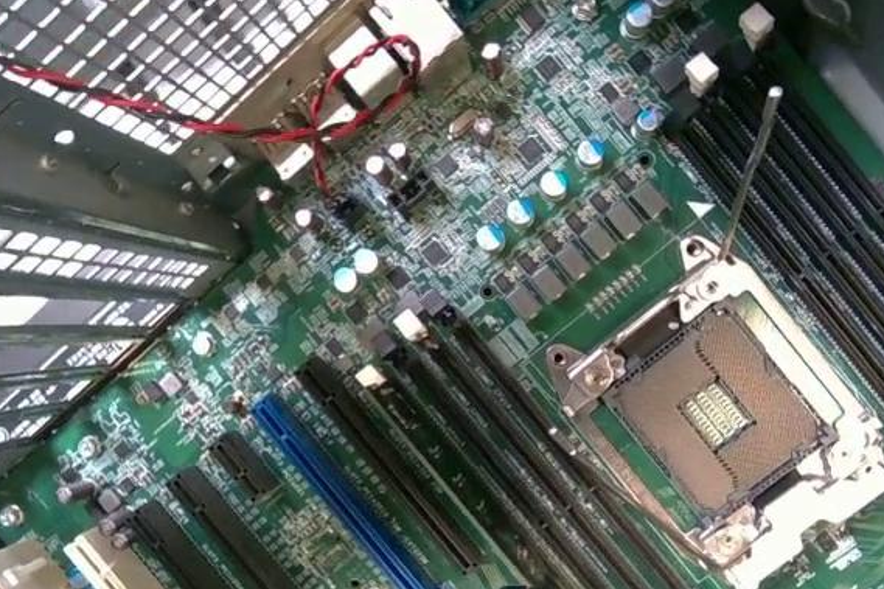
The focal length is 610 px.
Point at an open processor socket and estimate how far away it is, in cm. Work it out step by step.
Location: (713, 404)
Opposite edges: (662, 466), (815, 343)
Span in pixels = √((815 - 662)² + (466 - 343)²) = 196 px
Real span ≈ 6.4 cm
Distance from the camera = focal length × real span / span in pixels = 610 × 6.4 / 196 = 19.9 cm
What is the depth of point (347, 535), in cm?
21.8
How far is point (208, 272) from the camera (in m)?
0.204
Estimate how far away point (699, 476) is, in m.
0.205
